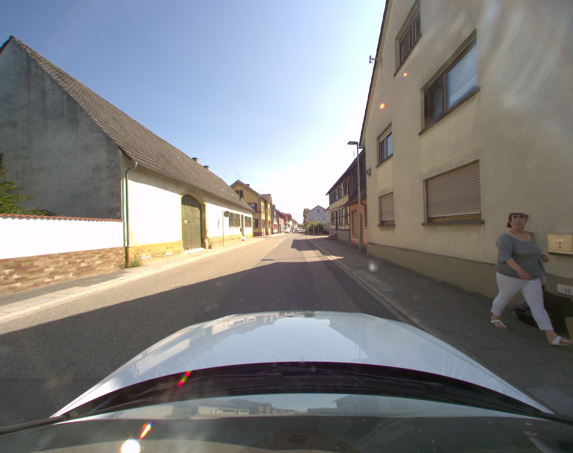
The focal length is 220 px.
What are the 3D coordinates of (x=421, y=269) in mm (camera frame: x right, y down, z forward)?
(4005, 1266, 6471)

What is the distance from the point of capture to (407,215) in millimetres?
7353

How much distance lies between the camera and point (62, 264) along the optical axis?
269 inches

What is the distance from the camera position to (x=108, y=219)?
927cm

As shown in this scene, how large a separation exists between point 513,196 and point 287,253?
35.1 feet

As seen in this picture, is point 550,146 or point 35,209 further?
point 35,209

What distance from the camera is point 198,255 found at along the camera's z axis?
44.8ft

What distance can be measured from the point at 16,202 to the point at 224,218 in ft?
49.1

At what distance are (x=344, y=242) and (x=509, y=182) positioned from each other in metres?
15.9

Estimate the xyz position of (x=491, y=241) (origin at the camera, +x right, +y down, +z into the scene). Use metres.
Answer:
(2.82, 0.21, 2.96)

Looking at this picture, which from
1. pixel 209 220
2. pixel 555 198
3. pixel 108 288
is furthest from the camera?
pixel 209 220

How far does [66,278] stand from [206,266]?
4.14m

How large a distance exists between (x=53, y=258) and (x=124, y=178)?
13.1 feet

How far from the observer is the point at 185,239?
15000mm

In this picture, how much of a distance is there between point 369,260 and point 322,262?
6.82 ft

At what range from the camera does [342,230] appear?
2301 cm

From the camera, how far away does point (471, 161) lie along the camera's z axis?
4615 mm

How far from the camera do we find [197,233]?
16915mm

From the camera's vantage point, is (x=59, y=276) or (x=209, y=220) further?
(x=209, y=220)

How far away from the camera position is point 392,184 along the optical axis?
8.40m

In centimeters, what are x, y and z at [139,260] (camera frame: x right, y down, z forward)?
(-634, 147, 987)

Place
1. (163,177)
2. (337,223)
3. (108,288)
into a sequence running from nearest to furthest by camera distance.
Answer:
(108,288) → (163,177) → (337,223)

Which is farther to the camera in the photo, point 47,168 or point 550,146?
point 47,168
